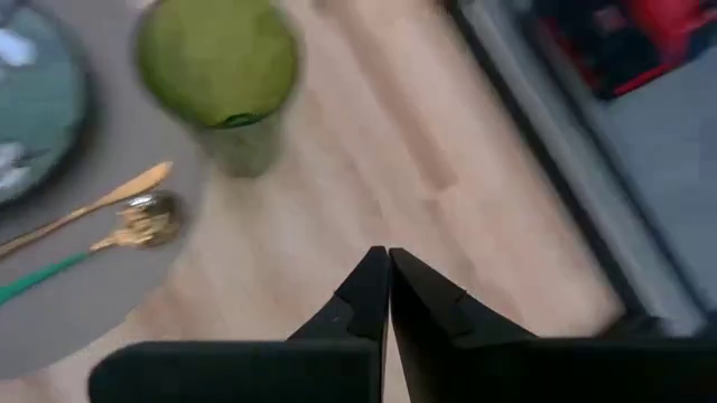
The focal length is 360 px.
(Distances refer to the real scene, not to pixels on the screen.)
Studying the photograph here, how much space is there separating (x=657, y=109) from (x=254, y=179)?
6.199 ft

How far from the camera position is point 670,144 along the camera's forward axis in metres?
1.540

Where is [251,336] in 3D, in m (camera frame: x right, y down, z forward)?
(-0.094, 0.120, 0.323)

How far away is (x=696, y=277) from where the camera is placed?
4.714 ft

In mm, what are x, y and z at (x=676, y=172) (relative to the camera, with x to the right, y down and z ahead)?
(1346, -122, 1519)

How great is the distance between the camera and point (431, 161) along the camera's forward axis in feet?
1.286

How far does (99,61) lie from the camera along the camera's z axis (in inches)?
13.44

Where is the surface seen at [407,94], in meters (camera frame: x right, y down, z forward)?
(0.056, -0.119, 0.401)

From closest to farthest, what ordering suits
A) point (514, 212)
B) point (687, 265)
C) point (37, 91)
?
point (37, 91)
point (514, 212)
point (687, 265)

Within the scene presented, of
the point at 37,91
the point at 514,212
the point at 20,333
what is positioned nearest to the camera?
the point at 20,333

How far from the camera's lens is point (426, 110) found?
1.321 feet

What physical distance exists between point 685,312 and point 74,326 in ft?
6.184

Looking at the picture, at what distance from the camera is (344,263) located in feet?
1.155

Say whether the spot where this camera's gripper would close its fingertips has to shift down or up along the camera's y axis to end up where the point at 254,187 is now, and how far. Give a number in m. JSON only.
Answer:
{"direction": "up", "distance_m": 0.032}

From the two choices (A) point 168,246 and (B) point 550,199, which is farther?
(B) point 550,199

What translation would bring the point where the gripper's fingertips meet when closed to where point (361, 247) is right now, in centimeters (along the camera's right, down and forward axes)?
(-0.6, 2.7, 24.9)

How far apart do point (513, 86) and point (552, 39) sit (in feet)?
4.410

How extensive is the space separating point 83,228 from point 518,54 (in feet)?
5.211

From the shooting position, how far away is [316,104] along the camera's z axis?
1.239ft

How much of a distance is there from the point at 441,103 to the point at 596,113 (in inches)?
56.02

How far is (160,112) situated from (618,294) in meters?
0.520

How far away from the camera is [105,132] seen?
1.083ft

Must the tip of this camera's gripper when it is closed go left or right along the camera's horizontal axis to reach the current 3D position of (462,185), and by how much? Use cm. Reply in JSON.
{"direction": "right", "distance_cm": 10.3}

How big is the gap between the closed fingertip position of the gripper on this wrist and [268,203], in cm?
25.8

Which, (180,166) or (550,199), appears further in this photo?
(550,199)

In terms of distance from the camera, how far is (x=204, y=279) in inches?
12.75

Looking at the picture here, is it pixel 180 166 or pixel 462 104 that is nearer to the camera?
pixel 180 166
